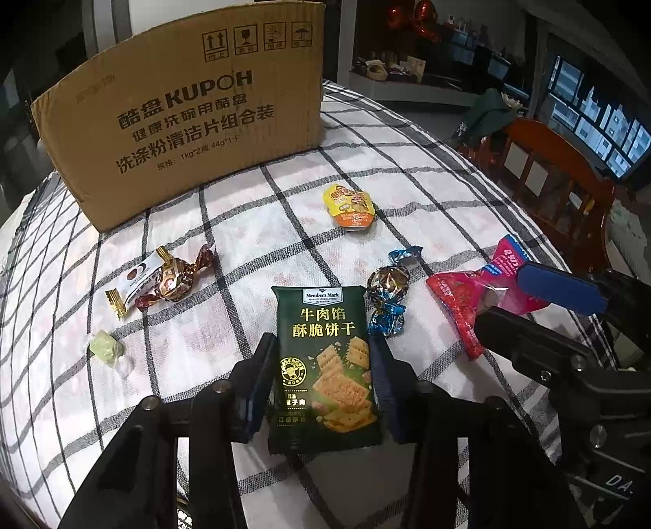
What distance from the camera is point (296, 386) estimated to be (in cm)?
10.5

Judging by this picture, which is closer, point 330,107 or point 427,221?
point 427,221

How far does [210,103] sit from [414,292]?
0.19m

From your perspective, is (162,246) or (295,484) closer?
(295,484)

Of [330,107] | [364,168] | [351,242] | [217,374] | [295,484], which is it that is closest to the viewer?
[295,484]

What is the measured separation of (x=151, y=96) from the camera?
0.11 meters

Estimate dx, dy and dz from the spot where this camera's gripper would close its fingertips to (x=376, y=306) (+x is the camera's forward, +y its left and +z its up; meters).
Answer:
(0.002, -0.030, 0.019)

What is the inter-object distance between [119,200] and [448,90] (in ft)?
9.95

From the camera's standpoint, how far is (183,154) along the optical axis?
15.9 centimetres

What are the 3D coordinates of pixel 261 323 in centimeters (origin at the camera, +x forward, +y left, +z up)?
(13.3, 3.4, -2.5)

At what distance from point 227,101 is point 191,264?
124mm

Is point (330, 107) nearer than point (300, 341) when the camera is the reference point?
No

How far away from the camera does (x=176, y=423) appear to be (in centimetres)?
6.3

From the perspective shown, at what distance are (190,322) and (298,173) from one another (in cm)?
15.0

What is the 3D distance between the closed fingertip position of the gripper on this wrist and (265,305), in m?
0.04

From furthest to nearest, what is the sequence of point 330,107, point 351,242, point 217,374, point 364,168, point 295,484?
point 330,107 > point 364,168 > point 351,242 > point 217,374 > point 295,484

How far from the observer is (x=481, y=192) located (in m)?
0.21

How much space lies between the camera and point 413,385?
0.08 m

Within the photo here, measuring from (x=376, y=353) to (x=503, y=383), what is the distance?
9.3 cm

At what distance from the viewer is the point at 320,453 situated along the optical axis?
0.318ft

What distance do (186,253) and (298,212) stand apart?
86 mm

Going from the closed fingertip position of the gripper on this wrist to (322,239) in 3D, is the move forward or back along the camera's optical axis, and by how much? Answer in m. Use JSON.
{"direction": "forward", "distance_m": 0.035}

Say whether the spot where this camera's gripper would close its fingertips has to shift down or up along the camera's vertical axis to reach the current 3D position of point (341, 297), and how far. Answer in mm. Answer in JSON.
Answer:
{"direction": "up", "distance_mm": 24}

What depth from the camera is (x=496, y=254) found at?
5.47 inches

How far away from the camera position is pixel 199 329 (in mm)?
128

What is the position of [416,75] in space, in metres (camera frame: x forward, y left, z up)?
(1.697, -0.896, 1.932)

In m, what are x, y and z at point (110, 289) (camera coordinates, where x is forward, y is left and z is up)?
(0.138, 0.160, -0.009)
